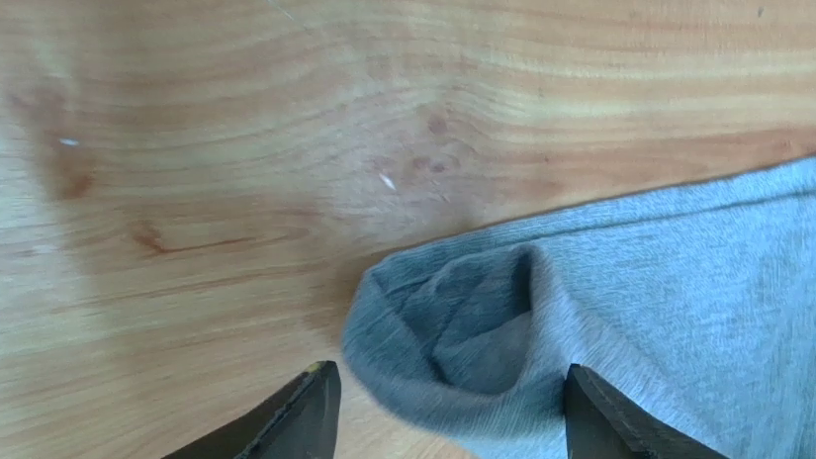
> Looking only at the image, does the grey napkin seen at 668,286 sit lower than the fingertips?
no
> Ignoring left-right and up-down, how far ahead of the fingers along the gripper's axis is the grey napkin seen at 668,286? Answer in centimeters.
about 6.9 centimeters
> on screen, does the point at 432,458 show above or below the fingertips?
below
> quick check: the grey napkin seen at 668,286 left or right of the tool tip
right
